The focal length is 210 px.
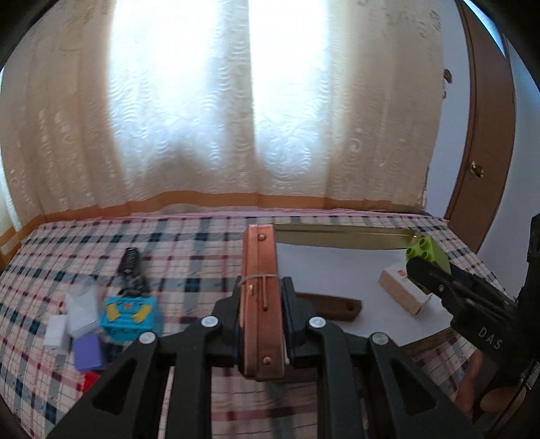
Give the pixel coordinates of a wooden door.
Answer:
(486, 135)

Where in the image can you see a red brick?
[91,378]

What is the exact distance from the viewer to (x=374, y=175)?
16.21 inches

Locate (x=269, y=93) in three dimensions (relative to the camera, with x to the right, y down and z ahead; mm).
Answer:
(9, -233, 294)

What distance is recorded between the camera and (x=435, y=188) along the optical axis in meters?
0.529

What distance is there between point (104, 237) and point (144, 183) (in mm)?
134

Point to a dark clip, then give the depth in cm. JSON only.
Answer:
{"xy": [130, 270], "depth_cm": 19.5}

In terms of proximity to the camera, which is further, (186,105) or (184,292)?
(186,105)

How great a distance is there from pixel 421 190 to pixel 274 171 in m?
0.494

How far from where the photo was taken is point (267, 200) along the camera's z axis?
0.424 meters

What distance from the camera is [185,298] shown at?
0.229 metres

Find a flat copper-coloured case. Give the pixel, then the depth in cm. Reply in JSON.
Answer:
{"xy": [261, 304], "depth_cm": 8.0}

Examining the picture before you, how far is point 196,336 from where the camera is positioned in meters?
0.069

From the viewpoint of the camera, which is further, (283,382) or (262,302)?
(283,382)

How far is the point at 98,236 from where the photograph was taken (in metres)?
0.308

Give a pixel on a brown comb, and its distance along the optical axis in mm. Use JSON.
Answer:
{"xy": [337, 305], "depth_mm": 209}

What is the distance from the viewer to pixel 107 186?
32.8 centimetres

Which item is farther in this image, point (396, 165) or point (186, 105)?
point (396, 165)

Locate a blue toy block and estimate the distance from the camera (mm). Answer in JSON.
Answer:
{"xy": [130, 317], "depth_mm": 162}

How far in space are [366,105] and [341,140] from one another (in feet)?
0.308

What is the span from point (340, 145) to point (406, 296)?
0.306 m

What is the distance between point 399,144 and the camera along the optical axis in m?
0.362

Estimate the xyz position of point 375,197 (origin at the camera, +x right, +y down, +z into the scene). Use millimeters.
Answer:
(274, -83, 450)
